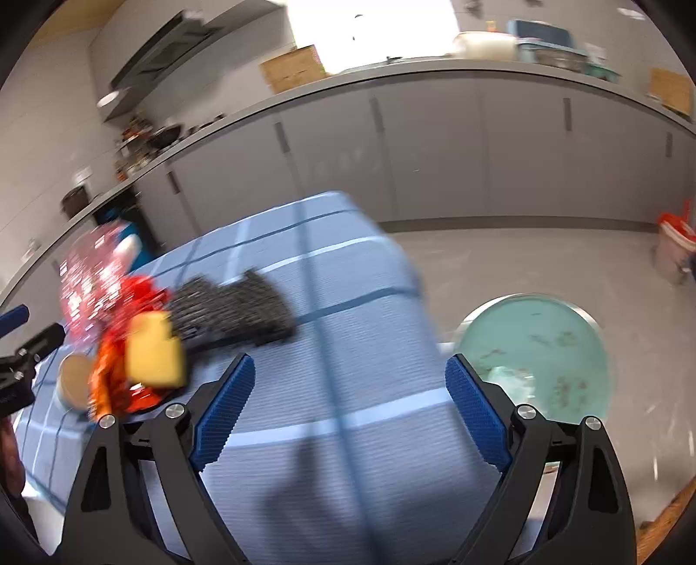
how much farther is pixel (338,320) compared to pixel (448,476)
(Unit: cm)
11.3 centimetres
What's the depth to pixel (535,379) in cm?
34.5 centimetres
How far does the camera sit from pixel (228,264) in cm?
35.9 centimetres
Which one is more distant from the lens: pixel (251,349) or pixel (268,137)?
pixel (268,137)
